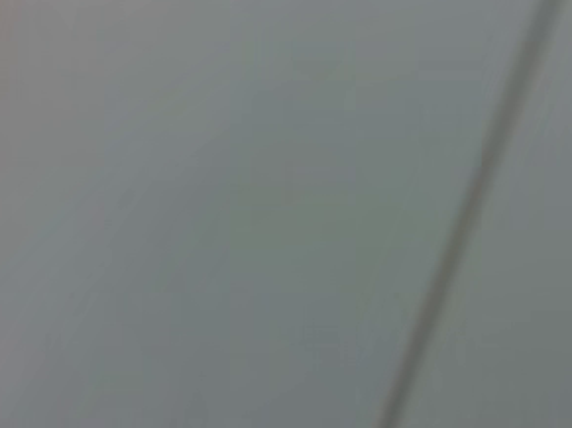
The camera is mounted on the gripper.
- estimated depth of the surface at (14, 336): 0.673 m
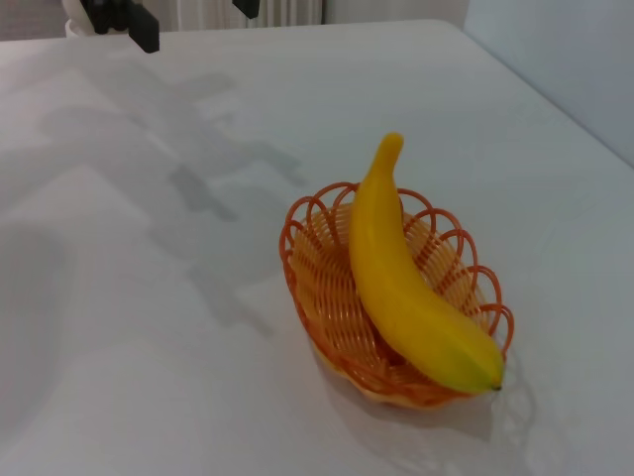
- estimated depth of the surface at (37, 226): 0.431 m
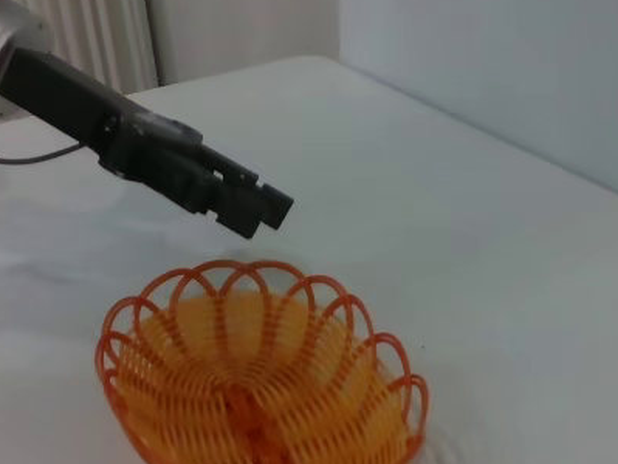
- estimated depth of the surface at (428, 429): 0.419 m
